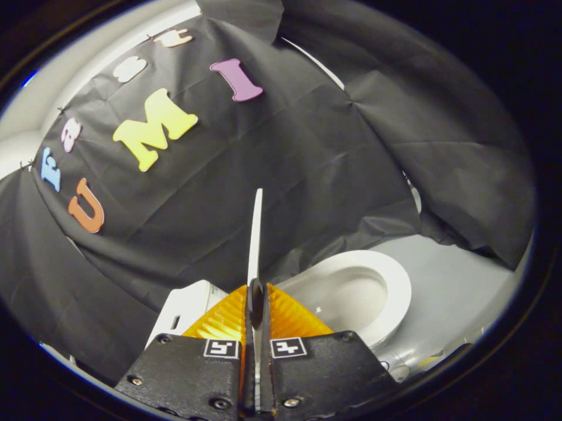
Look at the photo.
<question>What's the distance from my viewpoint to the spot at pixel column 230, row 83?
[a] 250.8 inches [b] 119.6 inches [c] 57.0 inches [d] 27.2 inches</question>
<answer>d</answer>
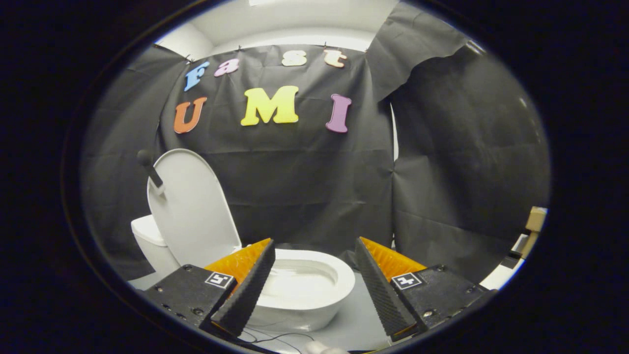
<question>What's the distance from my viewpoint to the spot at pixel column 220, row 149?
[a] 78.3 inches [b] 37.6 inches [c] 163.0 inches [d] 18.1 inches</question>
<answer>b</answer>
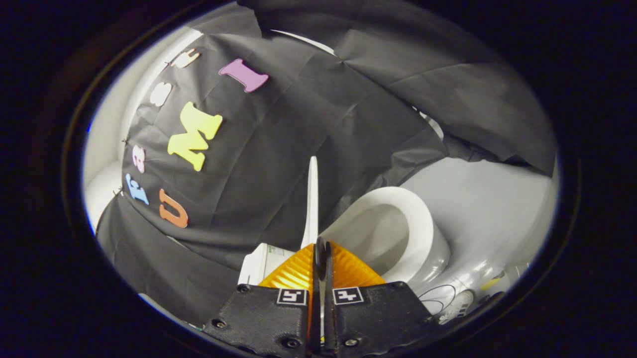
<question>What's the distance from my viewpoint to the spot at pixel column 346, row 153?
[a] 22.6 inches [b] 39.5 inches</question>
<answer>b</answer>
